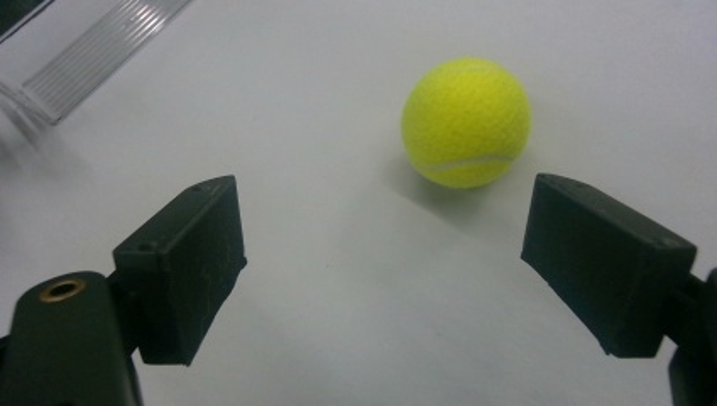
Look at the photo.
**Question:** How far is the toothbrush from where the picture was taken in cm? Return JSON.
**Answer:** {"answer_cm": null}

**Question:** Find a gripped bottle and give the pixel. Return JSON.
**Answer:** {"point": null}

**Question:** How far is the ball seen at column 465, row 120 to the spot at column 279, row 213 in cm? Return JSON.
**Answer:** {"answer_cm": 13.0}

